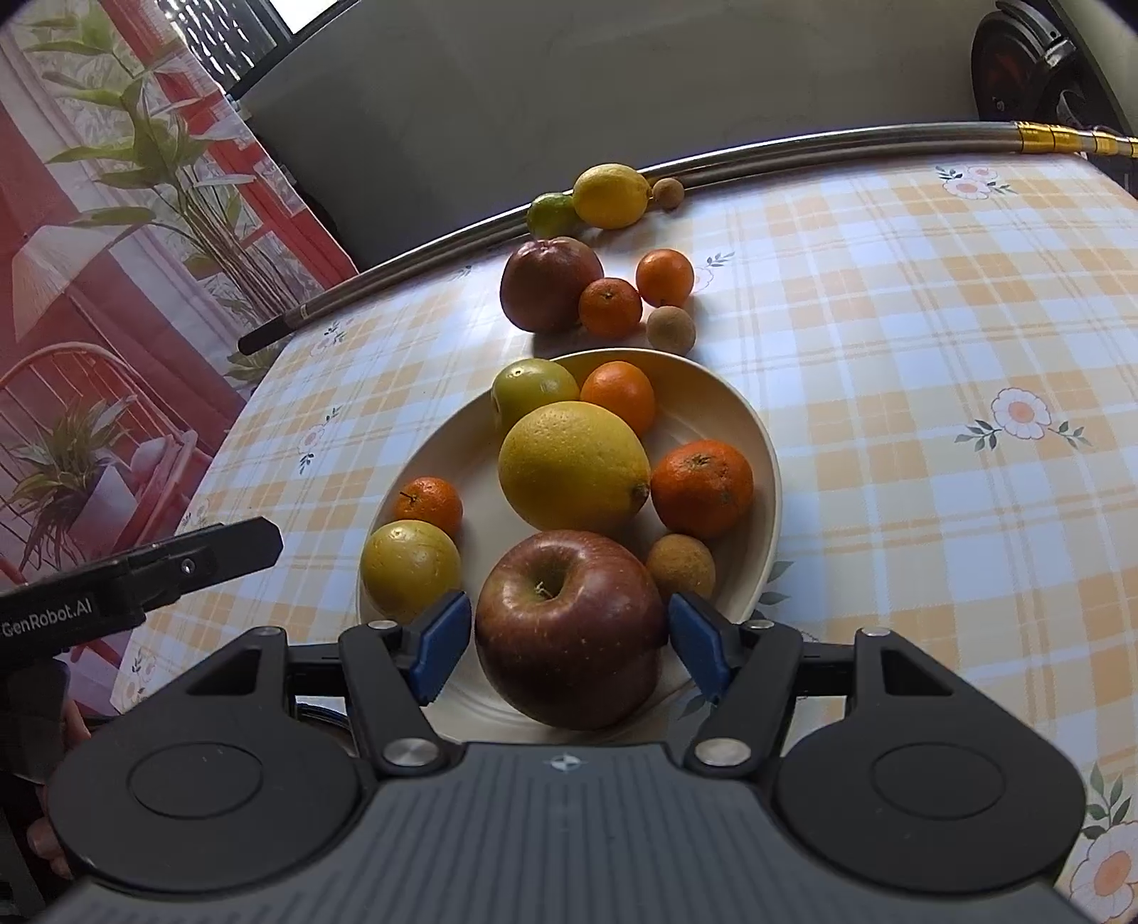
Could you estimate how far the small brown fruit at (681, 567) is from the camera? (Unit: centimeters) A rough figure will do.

18 centimeters.

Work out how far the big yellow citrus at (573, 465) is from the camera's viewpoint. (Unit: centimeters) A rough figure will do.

20 centimeters.

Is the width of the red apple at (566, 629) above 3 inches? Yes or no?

No.

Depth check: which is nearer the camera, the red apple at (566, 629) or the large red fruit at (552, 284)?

The red apple.

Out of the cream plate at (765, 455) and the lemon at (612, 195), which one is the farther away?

The lemon.

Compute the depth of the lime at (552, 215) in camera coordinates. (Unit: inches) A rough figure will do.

16 inches.

